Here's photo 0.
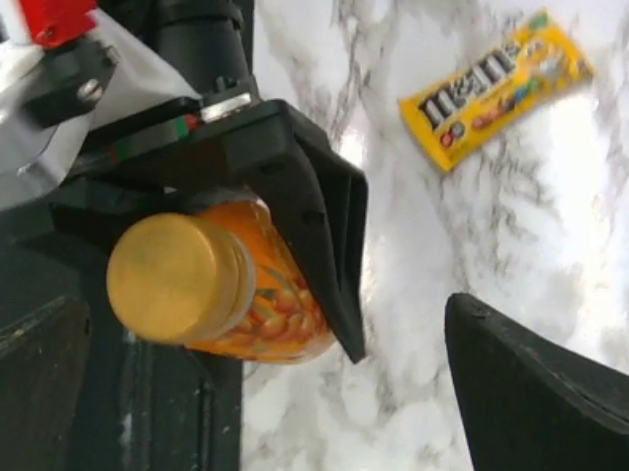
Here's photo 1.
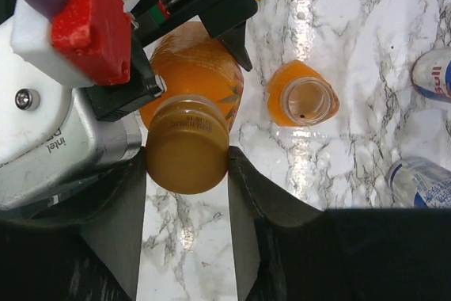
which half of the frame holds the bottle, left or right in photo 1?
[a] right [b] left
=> a
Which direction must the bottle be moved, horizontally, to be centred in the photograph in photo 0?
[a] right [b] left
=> a
